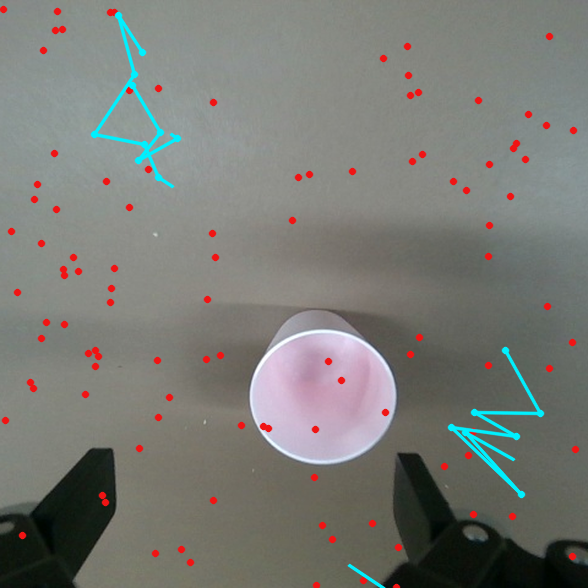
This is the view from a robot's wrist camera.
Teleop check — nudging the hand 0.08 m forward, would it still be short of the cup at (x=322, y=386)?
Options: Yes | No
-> Yes
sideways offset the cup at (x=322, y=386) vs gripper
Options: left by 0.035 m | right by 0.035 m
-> right by 0.035 m
